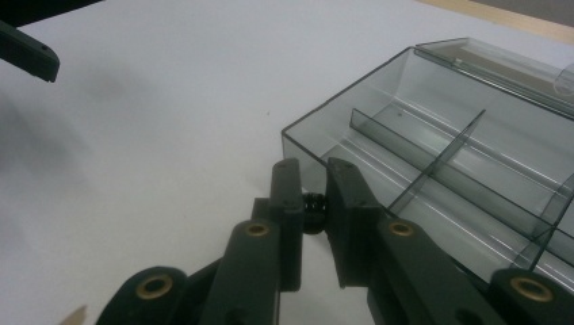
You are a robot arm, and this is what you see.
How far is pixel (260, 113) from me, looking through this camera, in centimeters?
23.2 cm

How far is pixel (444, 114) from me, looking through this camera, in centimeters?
22.1 cm

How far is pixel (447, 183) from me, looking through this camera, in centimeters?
17.1 cm

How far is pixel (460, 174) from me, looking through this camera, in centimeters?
16.0 cm

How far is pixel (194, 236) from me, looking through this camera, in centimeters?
16.7 cm

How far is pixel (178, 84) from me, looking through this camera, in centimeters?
25.8 cm

